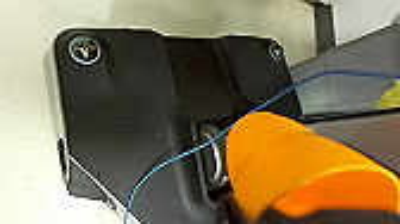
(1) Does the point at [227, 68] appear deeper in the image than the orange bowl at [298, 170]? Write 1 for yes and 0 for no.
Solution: 1
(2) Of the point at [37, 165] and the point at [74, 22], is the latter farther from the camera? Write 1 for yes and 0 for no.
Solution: 1
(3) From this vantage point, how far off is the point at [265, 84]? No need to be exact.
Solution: 25 in.
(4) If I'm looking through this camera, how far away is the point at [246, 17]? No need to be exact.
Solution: 41 in.
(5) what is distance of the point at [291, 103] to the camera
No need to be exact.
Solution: 26 in.
